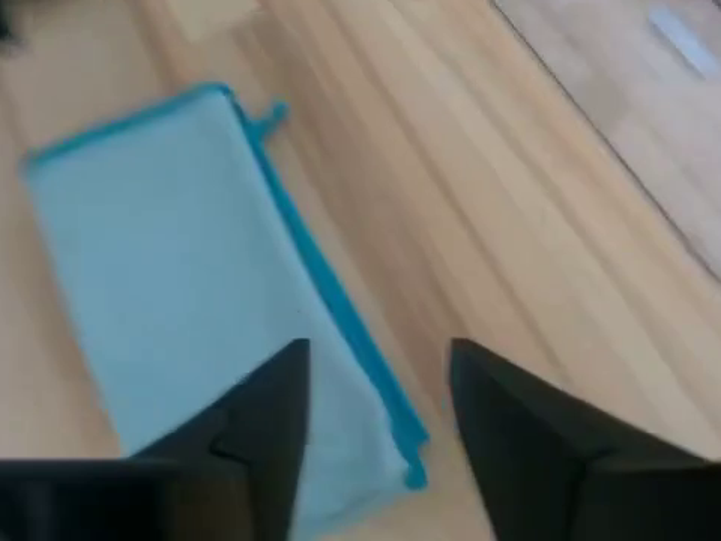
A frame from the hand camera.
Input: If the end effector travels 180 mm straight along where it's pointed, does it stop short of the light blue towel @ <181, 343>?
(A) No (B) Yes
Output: (A)
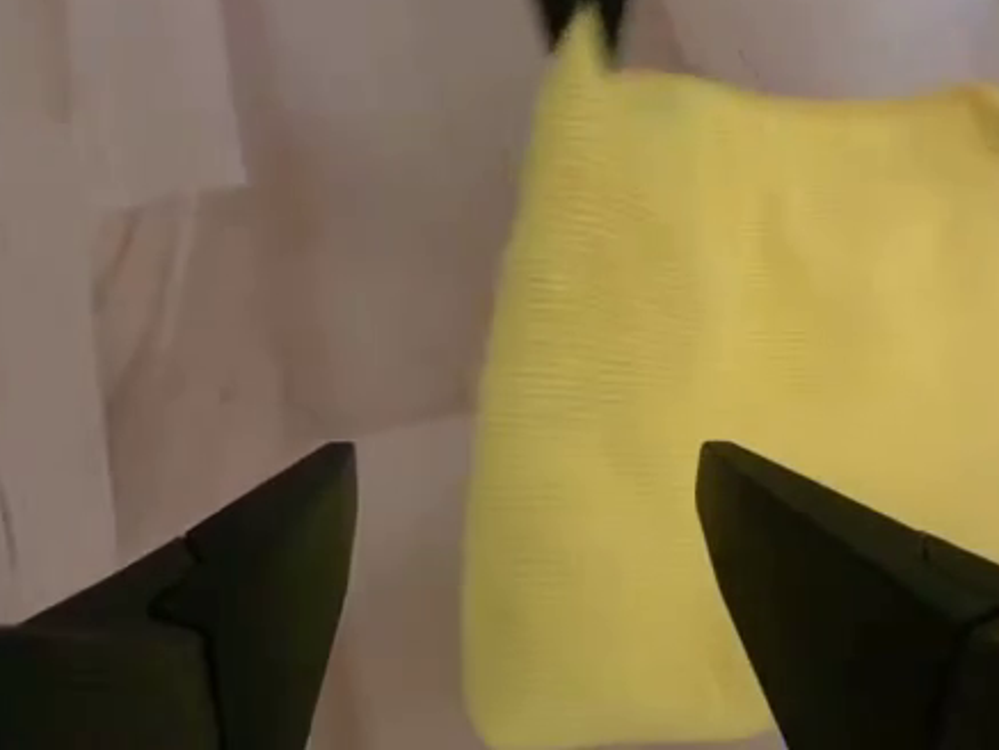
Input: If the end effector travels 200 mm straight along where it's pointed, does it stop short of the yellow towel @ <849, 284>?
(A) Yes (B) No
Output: (B)
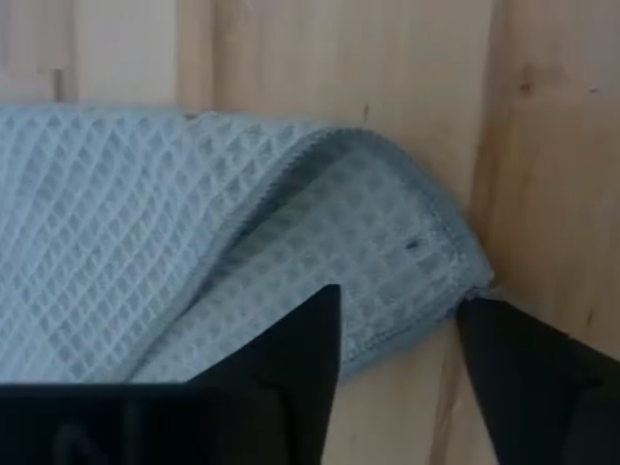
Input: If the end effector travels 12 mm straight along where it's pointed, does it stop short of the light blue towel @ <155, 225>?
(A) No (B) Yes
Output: (B)
